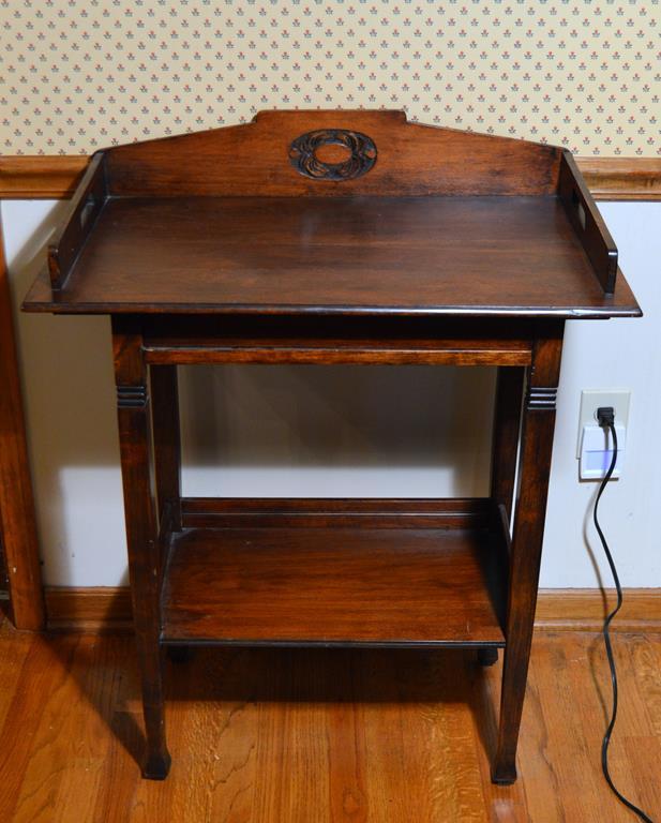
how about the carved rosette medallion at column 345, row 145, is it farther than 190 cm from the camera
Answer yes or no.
yes
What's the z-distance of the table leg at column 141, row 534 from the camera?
approximately 225 cm
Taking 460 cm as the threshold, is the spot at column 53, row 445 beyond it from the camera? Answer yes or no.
no
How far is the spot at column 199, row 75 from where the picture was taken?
approximately 238 cm
